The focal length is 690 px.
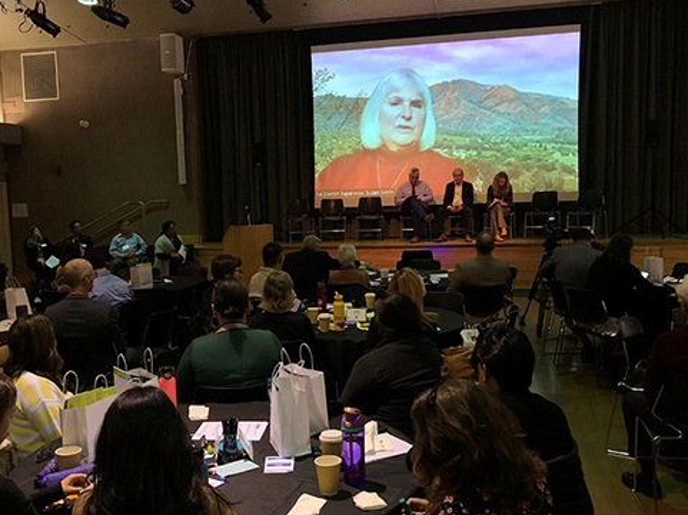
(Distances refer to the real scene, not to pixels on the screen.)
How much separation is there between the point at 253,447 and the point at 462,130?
10452 mm

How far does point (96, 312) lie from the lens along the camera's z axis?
14.6ft

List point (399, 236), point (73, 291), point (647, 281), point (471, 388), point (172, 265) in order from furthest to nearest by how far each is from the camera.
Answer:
1. point (399, 236)
2. point (172, 265)
3. point (647, 281)
4. point (73, 291)
5. point (471, 388)

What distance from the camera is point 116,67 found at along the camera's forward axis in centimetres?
1326

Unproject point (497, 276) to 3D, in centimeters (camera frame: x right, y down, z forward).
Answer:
(143, 18, 652)

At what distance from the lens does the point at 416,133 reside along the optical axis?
12493 mm

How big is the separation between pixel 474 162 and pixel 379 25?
302 centimetres

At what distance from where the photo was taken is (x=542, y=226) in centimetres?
1195

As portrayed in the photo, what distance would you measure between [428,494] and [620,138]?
11465 millimetres

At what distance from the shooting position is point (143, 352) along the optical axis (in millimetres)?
5307

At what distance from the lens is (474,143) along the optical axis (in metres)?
12.4

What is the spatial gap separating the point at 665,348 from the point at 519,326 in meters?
4.72

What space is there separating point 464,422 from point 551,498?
0.35m

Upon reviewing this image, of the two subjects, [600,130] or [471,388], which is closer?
[471,388]

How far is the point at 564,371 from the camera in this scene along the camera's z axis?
6.53 meters

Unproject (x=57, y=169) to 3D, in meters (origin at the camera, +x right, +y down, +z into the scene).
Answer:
(-5.77, -1.78, 13.61)

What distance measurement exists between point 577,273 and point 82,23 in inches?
379

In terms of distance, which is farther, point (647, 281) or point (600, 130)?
point (600, 130)

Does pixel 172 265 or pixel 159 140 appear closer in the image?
pixel 172 265

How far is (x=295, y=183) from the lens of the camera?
1313cm

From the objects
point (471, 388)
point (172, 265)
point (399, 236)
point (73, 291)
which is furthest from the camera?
point (399, 236)

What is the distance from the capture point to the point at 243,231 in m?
10.5

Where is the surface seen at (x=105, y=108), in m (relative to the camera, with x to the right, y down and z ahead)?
(-4.71, -2.95, 13.38)
